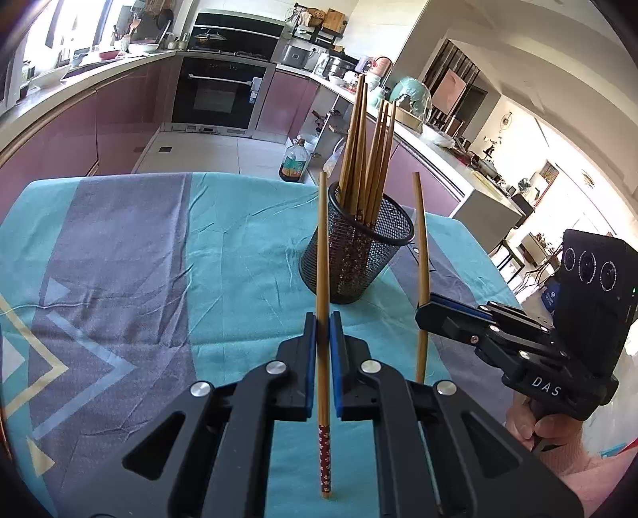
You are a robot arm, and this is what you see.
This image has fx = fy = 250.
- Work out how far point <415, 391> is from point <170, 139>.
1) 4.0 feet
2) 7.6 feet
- 2) 7.6 feet
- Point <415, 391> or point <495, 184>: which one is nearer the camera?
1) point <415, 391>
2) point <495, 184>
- 1) point <415, 391>
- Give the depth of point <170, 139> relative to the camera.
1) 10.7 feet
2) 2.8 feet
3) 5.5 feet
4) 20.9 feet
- 3) 5.5 feet
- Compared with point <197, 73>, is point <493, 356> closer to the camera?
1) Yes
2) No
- 1) Yes
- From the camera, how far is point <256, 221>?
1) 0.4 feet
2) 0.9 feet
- 2) 0.9 feet
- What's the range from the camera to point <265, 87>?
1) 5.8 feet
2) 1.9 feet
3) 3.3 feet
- 1) 5.8 feet
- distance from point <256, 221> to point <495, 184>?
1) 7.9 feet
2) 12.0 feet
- 1) 7.9 feet
